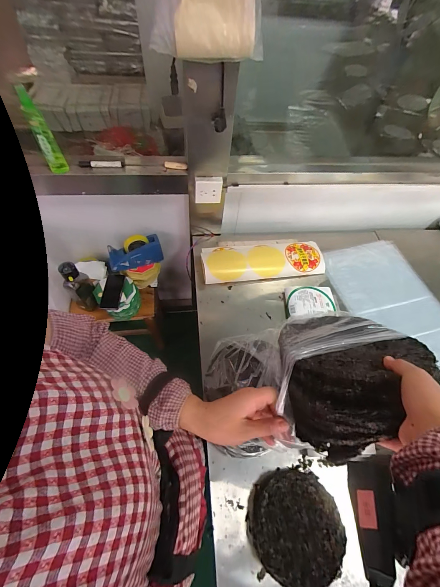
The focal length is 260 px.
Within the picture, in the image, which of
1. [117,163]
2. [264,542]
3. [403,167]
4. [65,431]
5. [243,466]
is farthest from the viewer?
[403,167]

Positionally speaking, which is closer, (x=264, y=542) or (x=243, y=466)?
(x=264, y=542)

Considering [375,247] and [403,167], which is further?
[375,247]

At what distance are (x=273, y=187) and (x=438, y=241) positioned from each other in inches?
31.67

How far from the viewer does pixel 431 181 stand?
0.942 meters

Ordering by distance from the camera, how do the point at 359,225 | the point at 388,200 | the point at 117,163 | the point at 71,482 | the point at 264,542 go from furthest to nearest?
the point at 359,225, the point at 388,200, the point at 117,163, the point at 264,542, the point at 71,482

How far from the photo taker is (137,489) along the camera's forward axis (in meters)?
0.237

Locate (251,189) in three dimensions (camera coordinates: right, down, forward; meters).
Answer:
(0.107, -0.352, 0.887)

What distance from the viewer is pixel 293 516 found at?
23.36 inches

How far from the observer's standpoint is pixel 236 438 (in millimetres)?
343

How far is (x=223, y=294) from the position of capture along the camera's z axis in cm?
92.1

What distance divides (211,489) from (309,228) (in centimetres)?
97.7

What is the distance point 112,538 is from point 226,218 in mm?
966

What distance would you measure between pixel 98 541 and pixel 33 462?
78 mm

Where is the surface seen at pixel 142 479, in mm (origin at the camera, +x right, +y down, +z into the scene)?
(-74, 177, 249)

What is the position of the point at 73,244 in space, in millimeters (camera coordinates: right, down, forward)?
(-606, -203, 1079)

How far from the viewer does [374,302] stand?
0.931 meters

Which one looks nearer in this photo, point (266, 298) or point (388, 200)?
point (266, 298)

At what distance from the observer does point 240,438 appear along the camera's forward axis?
13.53 inches

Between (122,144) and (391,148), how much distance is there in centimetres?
179.8

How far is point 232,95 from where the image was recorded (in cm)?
111.1

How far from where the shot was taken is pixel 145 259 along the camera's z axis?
3.449 ft

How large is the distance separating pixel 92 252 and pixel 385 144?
1715mm
